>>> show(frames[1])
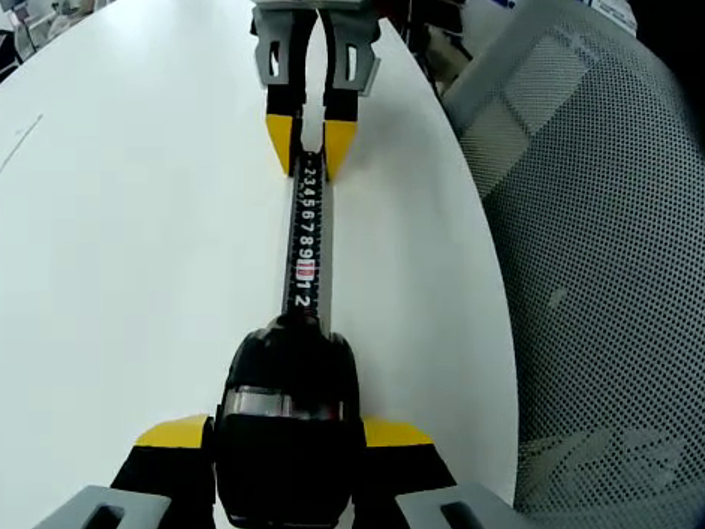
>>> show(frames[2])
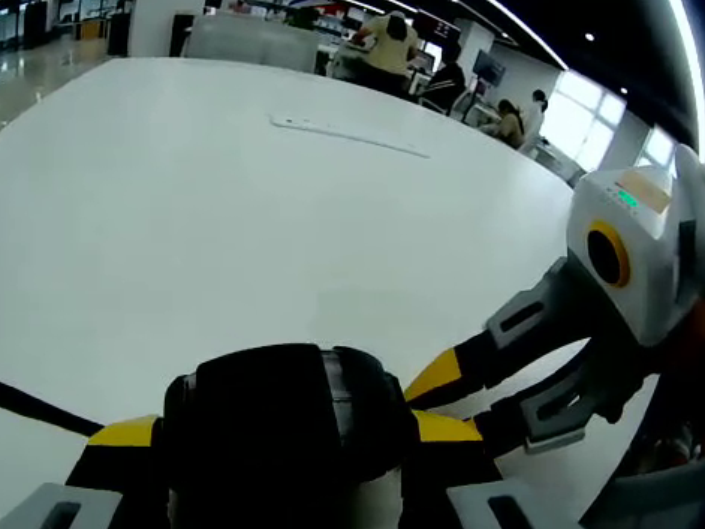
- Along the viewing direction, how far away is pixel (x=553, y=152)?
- about 456.1 cm
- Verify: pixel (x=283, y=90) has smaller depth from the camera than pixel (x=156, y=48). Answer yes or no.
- yes
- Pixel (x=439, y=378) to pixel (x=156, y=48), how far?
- about 555.1 cm
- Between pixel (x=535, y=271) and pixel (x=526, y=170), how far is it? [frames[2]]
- about 83.1 cm
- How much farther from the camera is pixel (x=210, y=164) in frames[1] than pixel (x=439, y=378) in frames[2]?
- 7.4 cm
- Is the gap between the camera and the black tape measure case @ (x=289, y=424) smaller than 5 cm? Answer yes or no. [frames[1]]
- no
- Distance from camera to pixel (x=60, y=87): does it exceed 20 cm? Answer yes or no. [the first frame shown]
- yes
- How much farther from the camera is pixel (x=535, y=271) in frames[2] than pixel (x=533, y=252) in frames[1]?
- 16.3 cm
